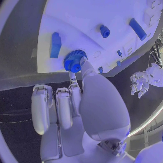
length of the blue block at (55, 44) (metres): 0.032
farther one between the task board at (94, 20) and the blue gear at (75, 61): blue gear
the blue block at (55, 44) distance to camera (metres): 0.054
